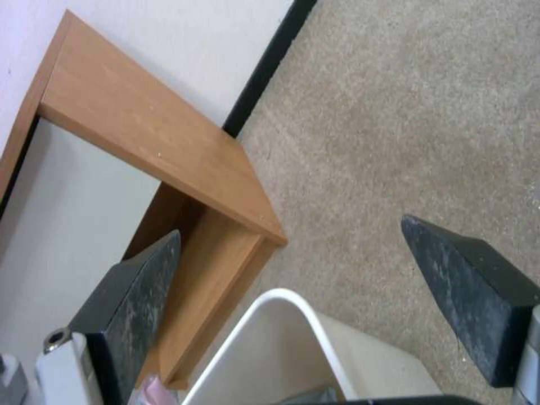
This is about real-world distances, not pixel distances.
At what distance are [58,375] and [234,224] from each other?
55.0 centimetres

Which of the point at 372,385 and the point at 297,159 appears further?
the point at 297,159

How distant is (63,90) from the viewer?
1.094 feet

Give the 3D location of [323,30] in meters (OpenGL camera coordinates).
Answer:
(0.126, 0.319, -0.678)

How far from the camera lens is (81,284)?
0.416 metres

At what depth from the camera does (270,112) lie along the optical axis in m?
0.737

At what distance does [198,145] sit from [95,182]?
0.221 metres

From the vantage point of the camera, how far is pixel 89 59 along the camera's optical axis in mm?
441

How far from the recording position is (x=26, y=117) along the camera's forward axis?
27.9 centimetres

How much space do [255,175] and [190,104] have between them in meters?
0.209

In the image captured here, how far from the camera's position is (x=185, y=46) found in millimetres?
647

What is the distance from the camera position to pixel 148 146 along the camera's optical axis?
401 mm

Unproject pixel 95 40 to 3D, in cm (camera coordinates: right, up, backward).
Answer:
(-32.9, 22.7, -50.8)

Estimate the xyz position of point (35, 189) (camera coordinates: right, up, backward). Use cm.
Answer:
(-28.6, 1.1, -32.7)

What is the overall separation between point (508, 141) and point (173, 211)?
745mm

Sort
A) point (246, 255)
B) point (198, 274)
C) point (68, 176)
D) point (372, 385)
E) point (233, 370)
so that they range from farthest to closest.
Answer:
point (198, 274), point (246, 255), point (68, 176), point (233, 370), point (372, 385)

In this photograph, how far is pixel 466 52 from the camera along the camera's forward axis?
0.432m

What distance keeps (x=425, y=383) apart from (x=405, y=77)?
383mm

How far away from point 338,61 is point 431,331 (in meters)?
0.452

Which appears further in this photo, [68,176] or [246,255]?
[246,255]

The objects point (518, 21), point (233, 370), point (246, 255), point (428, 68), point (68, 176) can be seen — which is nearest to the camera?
point (233, 370)

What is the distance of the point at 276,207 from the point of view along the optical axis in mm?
628

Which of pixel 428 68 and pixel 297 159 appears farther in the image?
pixel 297 159
